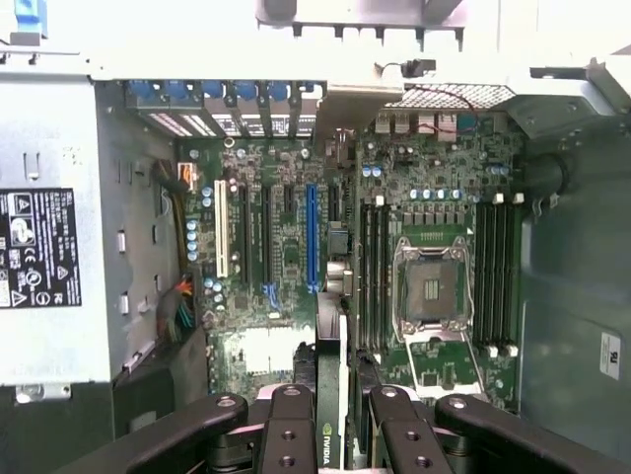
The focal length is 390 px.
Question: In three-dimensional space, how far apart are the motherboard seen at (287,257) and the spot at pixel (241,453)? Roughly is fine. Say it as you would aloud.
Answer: Twenty-seven centimetres

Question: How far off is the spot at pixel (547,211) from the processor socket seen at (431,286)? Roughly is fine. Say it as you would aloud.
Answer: Twelve centimetres

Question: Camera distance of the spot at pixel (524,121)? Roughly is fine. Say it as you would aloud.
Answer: Thirty-one centimetres

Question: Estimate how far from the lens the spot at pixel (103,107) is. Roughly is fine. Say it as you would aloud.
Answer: Twenty-one centimetres

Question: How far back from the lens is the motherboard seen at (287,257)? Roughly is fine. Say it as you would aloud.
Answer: Thirty-six centimetres

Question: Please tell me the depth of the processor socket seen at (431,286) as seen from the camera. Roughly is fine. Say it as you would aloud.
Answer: Thirty-eight centimetres

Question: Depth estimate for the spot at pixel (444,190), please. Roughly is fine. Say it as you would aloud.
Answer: Thirty-seven centimetres

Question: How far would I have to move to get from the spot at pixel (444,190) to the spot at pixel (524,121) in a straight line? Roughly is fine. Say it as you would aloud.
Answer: Nine centimetres

